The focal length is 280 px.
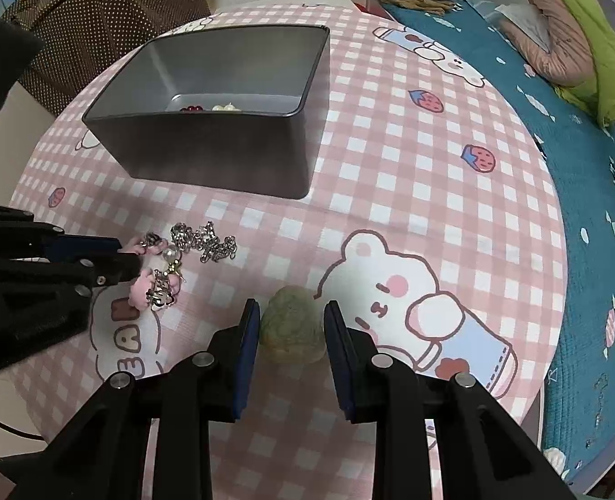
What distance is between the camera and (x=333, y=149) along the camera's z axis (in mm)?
178

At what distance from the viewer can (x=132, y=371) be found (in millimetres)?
132

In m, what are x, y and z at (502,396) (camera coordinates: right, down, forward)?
(0.116, 0.088, 0.119)

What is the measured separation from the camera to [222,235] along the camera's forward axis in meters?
0.160

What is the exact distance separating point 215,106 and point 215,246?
0.114 meters

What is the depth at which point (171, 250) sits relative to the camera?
0.157 meters

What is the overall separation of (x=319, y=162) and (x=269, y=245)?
64 millimetres

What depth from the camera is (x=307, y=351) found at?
116mm

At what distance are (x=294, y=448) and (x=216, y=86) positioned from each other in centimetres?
26.0

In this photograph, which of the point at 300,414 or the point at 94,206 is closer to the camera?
the point at 300,414

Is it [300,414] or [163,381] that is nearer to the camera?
[163,381]

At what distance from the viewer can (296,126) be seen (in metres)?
0.110

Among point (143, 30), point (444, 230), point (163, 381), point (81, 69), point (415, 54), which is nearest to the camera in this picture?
point (163, 381)

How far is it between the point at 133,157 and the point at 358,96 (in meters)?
0.174

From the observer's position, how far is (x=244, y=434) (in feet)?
0.397

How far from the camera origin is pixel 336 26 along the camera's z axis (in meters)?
0.243

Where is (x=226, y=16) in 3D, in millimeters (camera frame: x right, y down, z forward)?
(-105, -319, 270)

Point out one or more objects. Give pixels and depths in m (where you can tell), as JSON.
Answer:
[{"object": "teal bedspread", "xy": [585, 170]}, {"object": "grey metal box", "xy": [200, 156], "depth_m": 0.139}, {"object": "brown dotted bag", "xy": [109, 11]}, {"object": "red bead bracelet", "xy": [191, 109]}]
